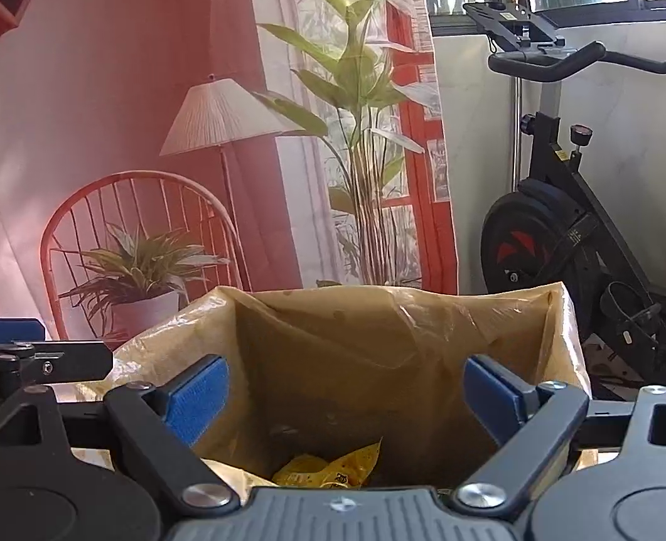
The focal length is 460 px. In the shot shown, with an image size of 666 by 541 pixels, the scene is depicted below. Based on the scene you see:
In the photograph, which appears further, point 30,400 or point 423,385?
point 423,385

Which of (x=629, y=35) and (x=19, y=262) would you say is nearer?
(x=19, y=262)

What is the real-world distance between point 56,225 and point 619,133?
1.353 meters

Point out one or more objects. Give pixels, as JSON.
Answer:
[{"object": "yellow snack bag", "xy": [329, 467]}]

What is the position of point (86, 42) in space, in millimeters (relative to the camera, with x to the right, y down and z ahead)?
(-439, -395, 674)

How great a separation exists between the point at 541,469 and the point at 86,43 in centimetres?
88.1

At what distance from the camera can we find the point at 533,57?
83.2 centimetres

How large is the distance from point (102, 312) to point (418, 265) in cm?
69.3

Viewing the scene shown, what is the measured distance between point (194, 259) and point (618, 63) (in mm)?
1084

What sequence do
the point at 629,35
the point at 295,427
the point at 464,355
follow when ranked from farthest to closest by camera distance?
the point at 629,35 → the point at 295,427 → the point at 464,355

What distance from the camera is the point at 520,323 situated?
1.017ft

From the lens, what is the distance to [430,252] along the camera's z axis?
1.064 meters

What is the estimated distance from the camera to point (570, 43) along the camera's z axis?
1050 mm

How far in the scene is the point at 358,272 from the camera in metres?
1.020

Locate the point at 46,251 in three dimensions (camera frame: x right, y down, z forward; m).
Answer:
(-0.539, -0.028, 0.761)

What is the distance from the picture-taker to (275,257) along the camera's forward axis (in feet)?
3.080

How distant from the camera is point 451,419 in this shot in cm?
35.3

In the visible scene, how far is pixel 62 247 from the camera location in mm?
771
